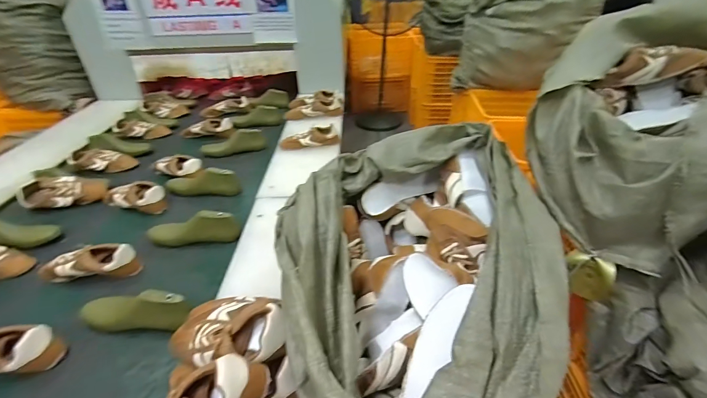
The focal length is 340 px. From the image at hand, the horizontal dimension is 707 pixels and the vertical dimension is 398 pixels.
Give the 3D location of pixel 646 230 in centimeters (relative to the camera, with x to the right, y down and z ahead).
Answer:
(59.3, 6.4, 69.5)

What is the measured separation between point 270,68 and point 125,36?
0.726m

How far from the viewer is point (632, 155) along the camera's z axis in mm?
688

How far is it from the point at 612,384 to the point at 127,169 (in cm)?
163.6

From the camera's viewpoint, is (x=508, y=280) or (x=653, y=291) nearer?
(x=508, y=280)

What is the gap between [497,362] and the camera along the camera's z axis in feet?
1.419

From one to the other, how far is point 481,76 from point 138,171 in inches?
66.27

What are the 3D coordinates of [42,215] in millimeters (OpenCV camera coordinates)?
(-981, 51, 1082)

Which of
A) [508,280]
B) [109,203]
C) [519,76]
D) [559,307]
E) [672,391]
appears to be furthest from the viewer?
[519,76]

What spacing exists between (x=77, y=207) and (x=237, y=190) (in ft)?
1.711

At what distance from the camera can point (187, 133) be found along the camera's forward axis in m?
1.526

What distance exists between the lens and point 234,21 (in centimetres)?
165.5

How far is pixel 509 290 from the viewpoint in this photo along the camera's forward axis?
1.534 feet

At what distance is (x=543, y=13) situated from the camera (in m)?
1.636

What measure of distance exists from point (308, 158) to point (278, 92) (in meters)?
0.689

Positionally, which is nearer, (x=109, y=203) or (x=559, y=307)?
(x=559, y=307)

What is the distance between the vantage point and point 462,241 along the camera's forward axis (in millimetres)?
594

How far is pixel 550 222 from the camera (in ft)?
1.634

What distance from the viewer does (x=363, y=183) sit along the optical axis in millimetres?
704

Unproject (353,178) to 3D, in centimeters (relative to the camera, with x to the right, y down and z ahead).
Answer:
(0.1, -4.3, 71.9)

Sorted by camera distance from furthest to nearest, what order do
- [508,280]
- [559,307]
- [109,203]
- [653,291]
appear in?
1. [109,203]
2. [653,291]
3. [508,280]
4. [559,307]

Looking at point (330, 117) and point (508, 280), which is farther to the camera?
point (330, 117)

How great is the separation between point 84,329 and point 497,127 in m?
1.560
